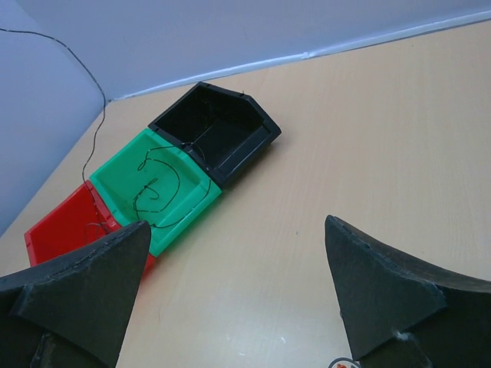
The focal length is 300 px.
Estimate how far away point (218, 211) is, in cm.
41.9
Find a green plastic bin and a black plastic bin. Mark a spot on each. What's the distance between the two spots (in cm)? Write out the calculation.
Green plastic bin: at (152, 183), depth ≈ 49.5 cm
Black plastic bin: at (217, 124), depth ≈ 53.9 cm
Gap in the image plane ≈ 14.7 cm
Depth gap = 53.9 - 49.5 = 4.4 cm
Total distance = √(gap in the image plane² + depth gap²) = √(14.7² + 4.4²) = 15.3 cm
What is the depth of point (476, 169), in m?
0.30
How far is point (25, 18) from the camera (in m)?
0.72
